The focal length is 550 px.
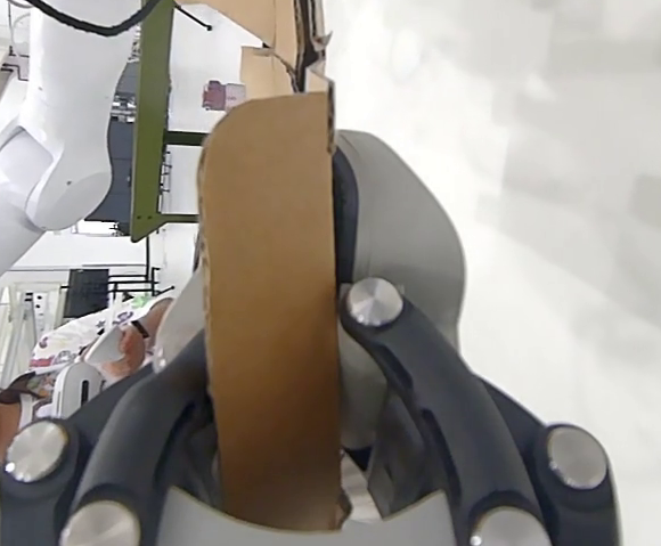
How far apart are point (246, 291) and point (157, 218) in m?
1.175

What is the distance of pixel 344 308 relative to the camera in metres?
0.090

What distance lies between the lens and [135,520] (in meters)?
0.064

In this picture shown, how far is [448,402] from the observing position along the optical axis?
0.079 m

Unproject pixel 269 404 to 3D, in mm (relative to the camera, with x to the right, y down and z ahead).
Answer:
(-10, 20, 91)

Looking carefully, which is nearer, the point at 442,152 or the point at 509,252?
the point at 509,252

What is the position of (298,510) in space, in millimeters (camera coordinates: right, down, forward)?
(-6, 39, 98)

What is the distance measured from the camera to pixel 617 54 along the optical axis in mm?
222

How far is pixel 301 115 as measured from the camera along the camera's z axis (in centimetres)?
8.4

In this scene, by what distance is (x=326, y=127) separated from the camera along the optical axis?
8.5 centimetres

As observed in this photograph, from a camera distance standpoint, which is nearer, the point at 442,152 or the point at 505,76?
the point at 505,76

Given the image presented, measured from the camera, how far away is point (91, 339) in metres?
1.067

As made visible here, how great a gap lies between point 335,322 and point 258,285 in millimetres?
14

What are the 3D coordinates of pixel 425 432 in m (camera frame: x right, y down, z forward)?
(0.013, 0.021, 0.079)

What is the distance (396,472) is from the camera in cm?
9.0

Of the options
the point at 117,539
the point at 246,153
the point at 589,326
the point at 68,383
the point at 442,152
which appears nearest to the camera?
the point at 117,539

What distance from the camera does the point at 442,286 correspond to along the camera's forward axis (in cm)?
10.5

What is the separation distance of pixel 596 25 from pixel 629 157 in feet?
0.211

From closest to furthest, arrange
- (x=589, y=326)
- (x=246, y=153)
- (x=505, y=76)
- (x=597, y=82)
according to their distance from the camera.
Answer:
(x=246, y=153) < (x=597, y=82) < (x=589, y=326) < (x=505, y=76)

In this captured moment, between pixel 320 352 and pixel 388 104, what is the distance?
37.9 centimetres

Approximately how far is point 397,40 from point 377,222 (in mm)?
356

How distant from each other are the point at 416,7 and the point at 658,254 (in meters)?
0.257

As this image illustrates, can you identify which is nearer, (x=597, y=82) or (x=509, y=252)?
(x=597, y=82)
